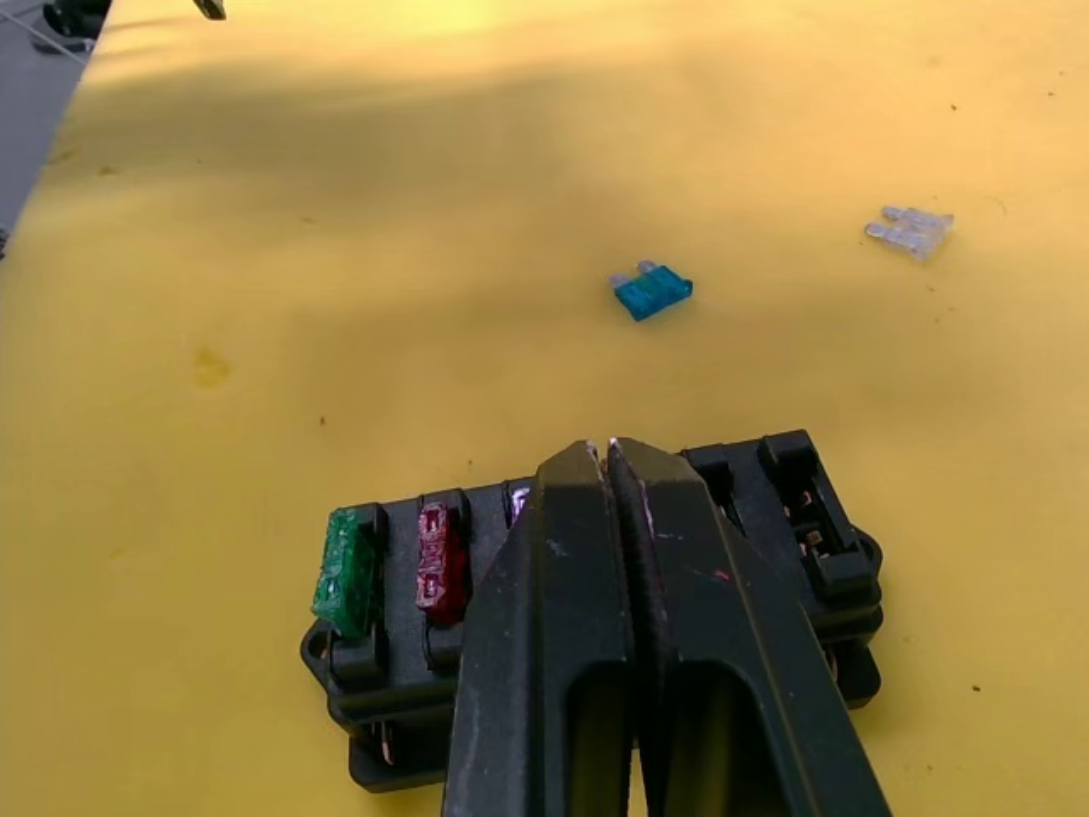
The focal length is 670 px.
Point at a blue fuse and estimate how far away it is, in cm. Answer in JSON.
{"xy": [644, 293], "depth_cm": 17.9}
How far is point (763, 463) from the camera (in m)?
0.123
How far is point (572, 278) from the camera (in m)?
0.194
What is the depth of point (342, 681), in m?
0.107
